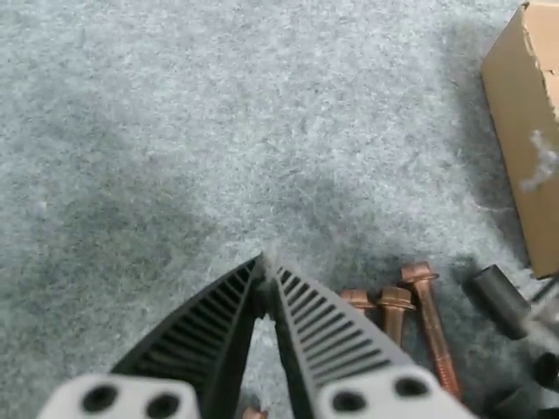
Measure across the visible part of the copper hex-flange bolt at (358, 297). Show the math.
True size ≈ 1.5 cm
Opposite edges: (346, 289), (372, 308)
Apparent size = √((372 - 346)² + (308 - 289)²) = 32 px
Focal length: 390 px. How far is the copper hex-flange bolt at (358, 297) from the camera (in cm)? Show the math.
Distance from the camera = focal length · true size / apparent size = 390 · 1.5 / 32 = 18.3 cm
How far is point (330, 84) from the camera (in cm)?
25.9
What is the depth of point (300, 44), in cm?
27.1
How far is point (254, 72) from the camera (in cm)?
25.9
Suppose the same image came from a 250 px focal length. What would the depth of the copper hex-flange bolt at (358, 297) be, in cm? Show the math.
Distance from the camera = focal length · true size / apparent size = 250 · 1.5 / 32 = 11.7 cm
